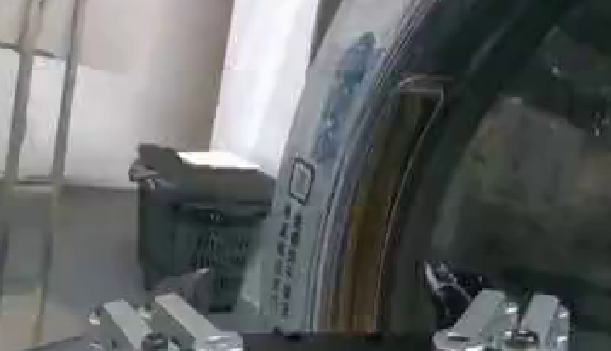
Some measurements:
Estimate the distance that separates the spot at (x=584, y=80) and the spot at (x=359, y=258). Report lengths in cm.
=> 13.8
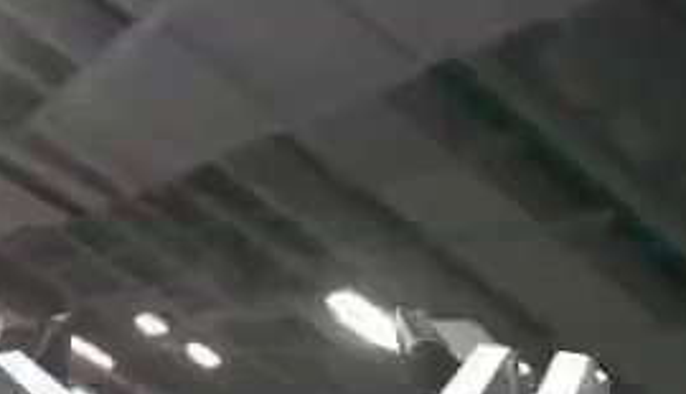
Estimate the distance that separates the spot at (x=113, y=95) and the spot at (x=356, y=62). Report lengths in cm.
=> 229.4
